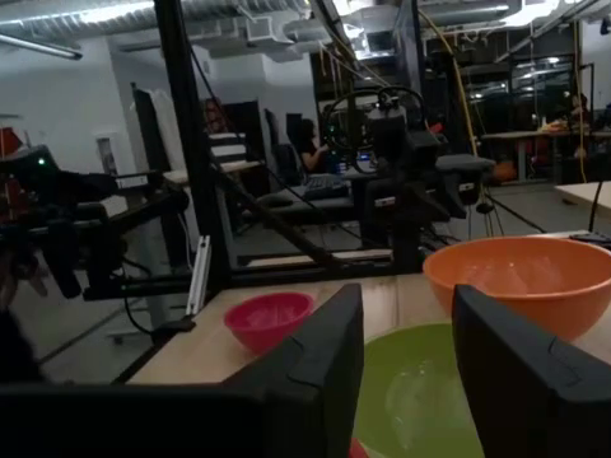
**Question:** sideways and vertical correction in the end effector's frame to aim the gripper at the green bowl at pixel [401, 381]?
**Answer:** right 0.9 in, down 8.2 in

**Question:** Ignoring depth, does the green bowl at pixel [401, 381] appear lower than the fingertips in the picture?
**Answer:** yes

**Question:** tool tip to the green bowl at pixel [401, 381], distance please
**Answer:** 11.8 in

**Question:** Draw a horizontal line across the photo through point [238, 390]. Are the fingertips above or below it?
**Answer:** above

